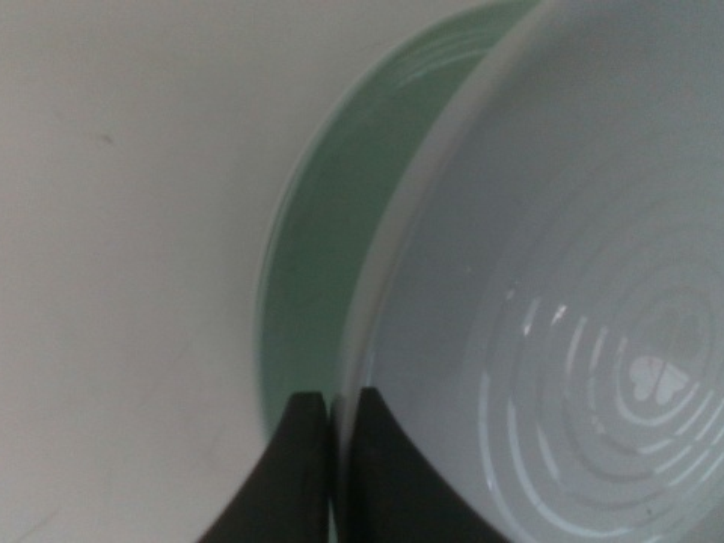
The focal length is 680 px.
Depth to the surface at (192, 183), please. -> 176 mm.
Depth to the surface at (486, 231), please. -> 143 mm.
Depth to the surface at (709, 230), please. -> 159 mm.
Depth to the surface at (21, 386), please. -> 161 mm.
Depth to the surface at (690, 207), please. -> 155 mm.
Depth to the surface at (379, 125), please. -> 197 mm.
